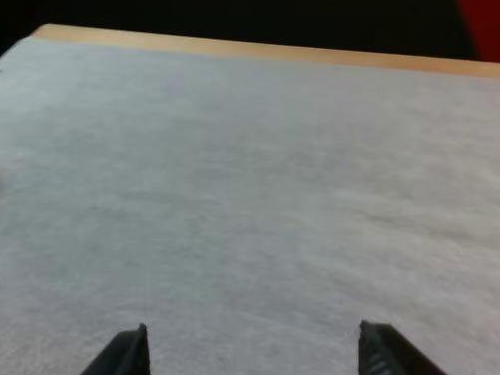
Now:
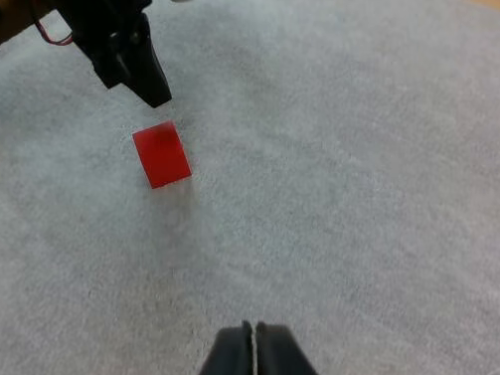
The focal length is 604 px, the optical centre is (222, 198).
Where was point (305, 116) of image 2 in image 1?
[153, 174]
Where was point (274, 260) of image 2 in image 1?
[155, 297]
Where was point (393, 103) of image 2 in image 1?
[223, 146]
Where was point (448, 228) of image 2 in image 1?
[292, 227]
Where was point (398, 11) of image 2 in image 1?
[209, 77]
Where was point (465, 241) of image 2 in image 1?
[308, 233]
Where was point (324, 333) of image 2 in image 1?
[213, 342]
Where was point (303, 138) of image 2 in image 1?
[156, 192]
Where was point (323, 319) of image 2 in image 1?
[209, 331]
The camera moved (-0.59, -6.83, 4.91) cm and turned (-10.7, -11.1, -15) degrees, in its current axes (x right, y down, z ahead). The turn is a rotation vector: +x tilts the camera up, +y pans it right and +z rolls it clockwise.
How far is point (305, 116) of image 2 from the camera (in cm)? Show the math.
Match in image 1: (153, 174)
Lens distortion: small
Corrected for the turn = (153, 174) rotated by (10.7, 11.1, 15) degrees = (293, 58)
Shift in y = 58 - 116 = -58 px
Pixels from centre = 58 - 198 = -140 px
Depth = (focal length × move down - pixels from centre × move ahead) / shift = (604 × (-6.83) - (-140) × 4.91) / (-58) = (-4125.32 - (-687.4)) / (-58) = -3437.92 / (-58) = 59.3 cm
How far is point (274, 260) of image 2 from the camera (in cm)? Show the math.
Match in image 1: (155, 297)
Lens distortion: small
Corrected for the turn = (155, 297) rotated by (10.7, 11.1, 15) degrees = (263, 179)
Shift in y = 179 - 260 = -81 px
Pixels from centre = 179 - 198 = -19 px
Depth = (focal length × move down - pixels from centre × move ahead) / shift = (604 × (-6.83) - (-19) × 4.91) / (-81) = (-4125.32 - (-93.29)) / (-81) = -4032.03 / (-81) = 49.8 cm
